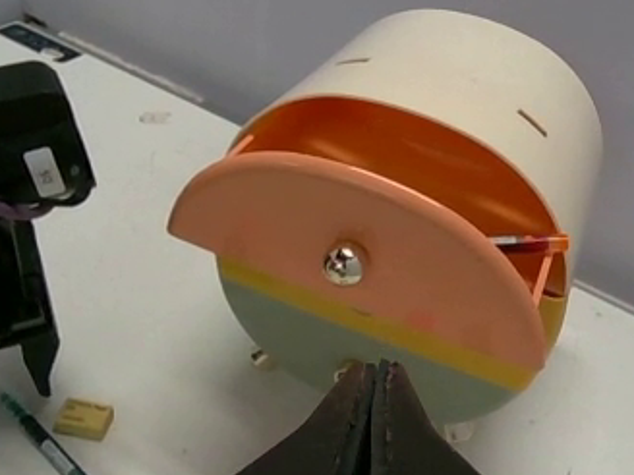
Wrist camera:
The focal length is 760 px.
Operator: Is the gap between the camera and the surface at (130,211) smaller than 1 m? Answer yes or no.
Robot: yes
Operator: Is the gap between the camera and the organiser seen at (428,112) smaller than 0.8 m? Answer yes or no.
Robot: yes
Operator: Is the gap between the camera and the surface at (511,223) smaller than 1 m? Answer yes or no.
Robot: yes
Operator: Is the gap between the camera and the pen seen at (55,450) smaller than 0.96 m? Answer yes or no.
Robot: yes
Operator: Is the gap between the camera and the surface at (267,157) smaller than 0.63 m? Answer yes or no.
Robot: yes
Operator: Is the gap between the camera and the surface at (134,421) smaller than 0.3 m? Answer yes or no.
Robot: no
